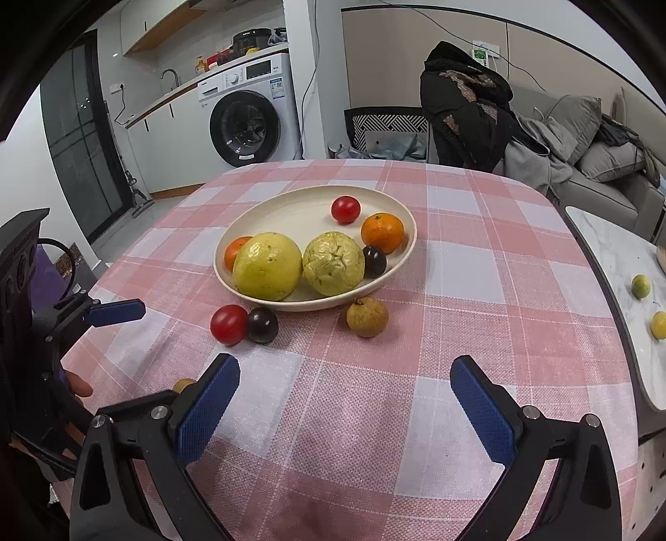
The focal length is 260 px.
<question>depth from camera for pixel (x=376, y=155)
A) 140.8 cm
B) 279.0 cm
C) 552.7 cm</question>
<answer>A</answer>
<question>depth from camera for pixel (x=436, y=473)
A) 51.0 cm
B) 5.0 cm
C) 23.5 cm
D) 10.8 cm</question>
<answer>D</answer>
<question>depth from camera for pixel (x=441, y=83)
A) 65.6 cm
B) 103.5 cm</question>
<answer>A</answer>
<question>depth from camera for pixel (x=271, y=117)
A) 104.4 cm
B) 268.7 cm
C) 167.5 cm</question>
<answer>A</answer>
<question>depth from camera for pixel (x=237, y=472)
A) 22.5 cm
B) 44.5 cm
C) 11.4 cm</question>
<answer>C</answer>
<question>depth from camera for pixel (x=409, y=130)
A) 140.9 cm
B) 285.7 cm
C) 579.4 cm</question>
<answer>A</answer>
